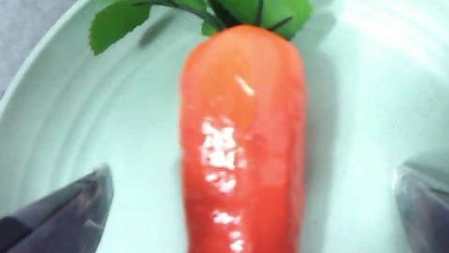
- To look directly at the plate at (418, 41), should a person sharing the camera's viewpoint turn left or right?
- Right
- If the plate at (418, 41) were pushed a little toward the left edge of the frame, would it get farther from the centre?
- No
